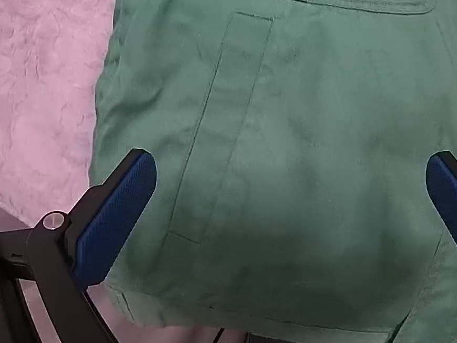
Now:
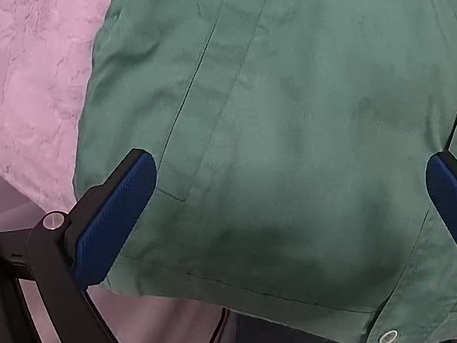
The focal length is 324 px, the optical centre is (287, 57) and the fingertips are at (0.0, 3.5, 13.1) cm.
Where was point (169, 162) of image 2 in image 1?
[183, 207]
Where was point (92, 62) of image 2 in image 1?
[95, 109]
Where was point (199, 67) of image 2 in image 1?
[204, 112]
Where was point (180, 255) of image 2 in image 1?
[201, 292]
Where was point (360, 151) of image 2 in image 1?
[372, 186]
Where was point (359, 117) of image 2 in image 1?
[370, 153]
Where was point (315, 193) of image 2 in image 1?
[330, 227]
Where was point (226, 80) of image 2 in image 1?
[232, 124]
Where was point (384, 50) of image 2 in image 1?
[392, 82]
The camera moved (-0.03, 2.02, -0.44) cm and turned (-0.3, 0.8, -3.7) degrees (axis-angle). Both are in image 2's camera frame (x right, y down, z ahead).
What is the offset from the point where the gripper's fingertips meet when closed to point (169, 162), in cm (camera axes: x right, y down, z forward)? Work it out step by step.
Same point in image 1: (183, 207)
Lens distortion: too large to triangulate
Depth by eye: about 16.4 cm
Right of the camera: about -6.5 cm
Down from the camera: about 5.8 cm
From the fingertips = (right, down, depth) - fingertips = (-6.5, 5.8, 16.4) - (0.0, 3.5, 13.1) = (-6.5, 2.3, 3.3) cm
If I closed now, would that point be between the fingertips? no
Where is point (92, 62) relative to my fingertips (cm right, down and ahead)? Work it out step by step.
Same point in image 1: (95, 109)
Lens distortion: too large to triangulate
Depth by eye: about 16.9 cm
Right of the camera: about -11.7 cm
Down from the camera: about 0.3 cm
From the fingertips = (right, down, depth) - fingertips = (-11.7, 0.3, 16.9) - (0.0, 3.5, 13.1) = (-11.7, -3.2, 3.8) cm
If I closed now, would that point be between the fingertips? no
